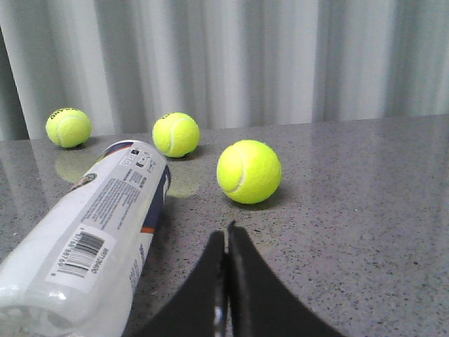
<question>is the gripper right of the tennis can</question>
<answer>Yes.</answer>
<question>is the gripper right of the ball</question>
<answer>No.</answer>
<question>how far ahead of the gripper tips is the tennis can along its axis</question>
<answer>About 7 cm.</answer>
<question>How much approach distance remains between the fingertips and the ball?</question>
<answer>About 21 cm.</answer>
